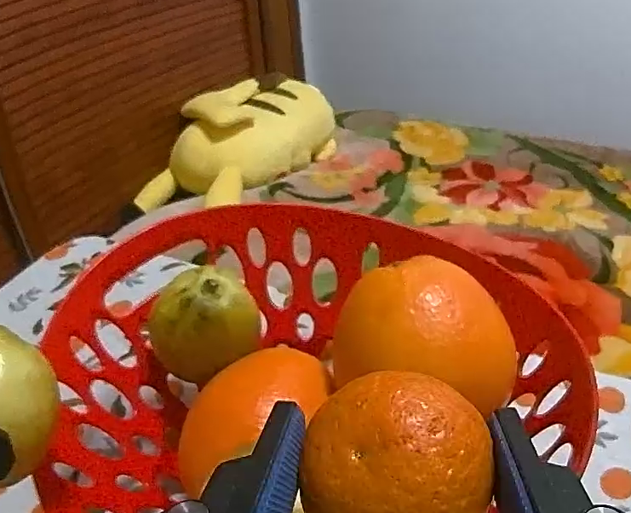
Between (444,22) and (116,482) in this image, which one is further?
(444,22)

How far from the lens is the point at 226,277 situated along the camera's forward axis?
9.75 inches

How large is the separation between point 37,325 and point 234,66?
933 millimetres

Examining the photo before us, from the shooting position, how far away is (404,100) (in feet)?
7.167

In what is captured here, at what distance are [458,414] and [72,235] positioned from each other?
37.30 inches

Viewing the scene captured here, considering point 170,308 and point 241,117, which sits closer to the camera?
point 170,308

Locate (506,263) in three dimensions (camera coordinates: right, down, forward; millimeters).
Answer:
(320, 11, 844)

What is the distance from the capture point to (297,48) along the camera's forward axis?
7.038ft

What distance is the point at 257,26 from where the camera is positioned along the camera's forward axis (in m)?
1.190

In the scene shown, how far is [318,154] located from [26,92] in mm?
650

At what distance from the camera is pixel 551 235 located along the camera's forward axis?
907mm

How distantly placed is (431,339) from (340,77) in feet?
7.405

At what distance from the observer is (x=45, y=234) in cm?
85.5

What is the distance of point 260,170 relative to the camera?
3.320 ft

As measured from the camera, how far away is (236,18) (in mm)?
1143

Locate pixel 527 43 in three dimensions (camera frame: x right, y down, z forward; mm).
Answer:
(774, -822, 1755)

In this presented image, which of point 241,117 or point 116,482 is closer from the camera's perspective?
point 116,482

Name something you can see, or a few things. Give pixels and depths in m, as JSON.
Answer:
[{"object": "basket", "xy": [324, 219], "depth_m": 0.306}]
